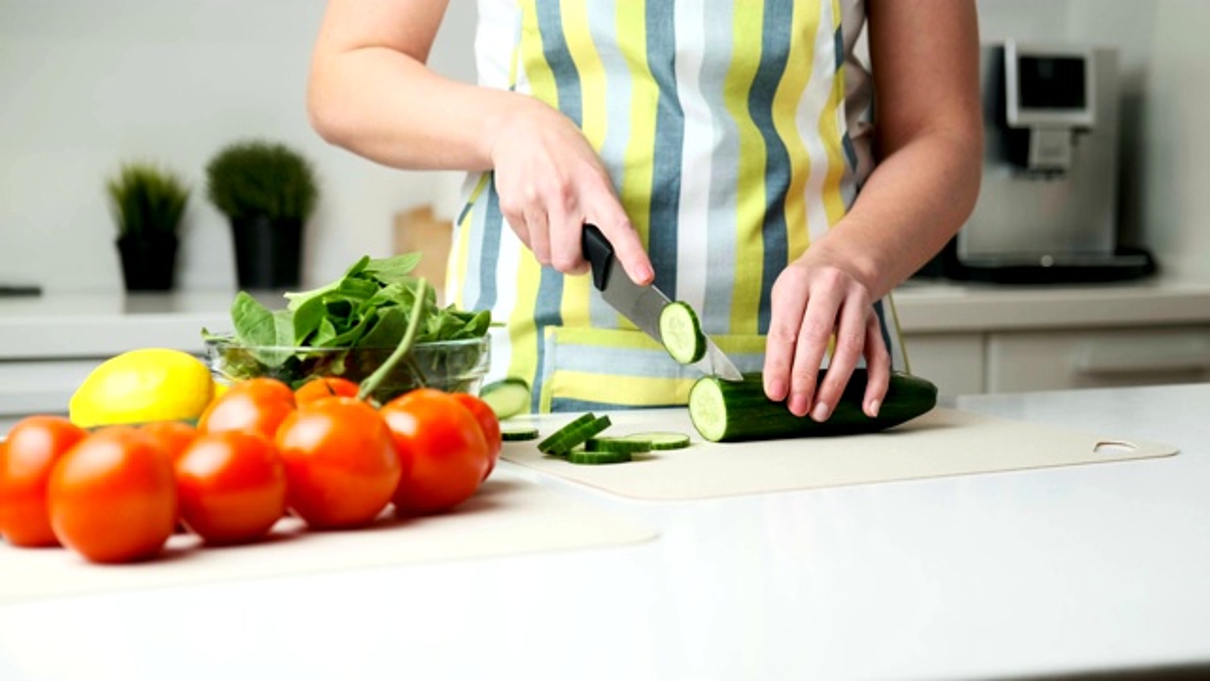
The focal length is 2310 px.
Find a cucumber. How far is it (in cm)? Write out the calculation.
Pixel: (777, 420)
Endpoints: (689, 413), (936, 403)
Size in the image = sqrt((936 - 689)**2 + (413 - 403)**2) = 247 px
Actual size ~ 17.9 cm
Depth = focal length * actual size / size in the image = 2310 * 17.9 / 247 = 167.4 cm
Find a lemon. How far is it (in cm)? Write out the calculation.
Pixel: (142, 388)
Endpoints: (70, 401), (210, 379)
Size in the image = sqrt((210 - 70)**2 + (401 - 379)**2) = 142 px
Actual size ~ 9.5 cm
Depth = focal length * actual size / size in the image = 2310 * 9.5 / 142 = 154.5 cm
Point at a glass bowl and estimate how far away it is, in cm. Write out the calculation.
Pixel: (358, 364)
Endpoints: (207, 360), (486, 367)
Size in the image = sqrt((486 - 207)**2 + (367 - 360)**2) = 279 px
Actual size ~ 18.9 cm
Depth = focal length * actual size / size in the image = 2310 * 18.9 / 279 = 156.5 cm
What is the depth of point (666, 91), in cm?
191.8
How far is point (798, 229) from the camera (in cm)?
194.5
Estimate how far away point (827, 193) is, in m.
1.98
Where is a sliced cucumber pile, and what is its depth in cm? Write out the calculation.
Pixel: (600, 445)
Endpoints: (505, 437), (689, 443)
Size in the image = sqrt((689 - 505)**2 + (443 - 437)**2) = 184 px
Actual size ~ 12.6 cm
Depth = focal length * actual size / size in the image = 2310 * 12.6 / 184 = 158.2 cm
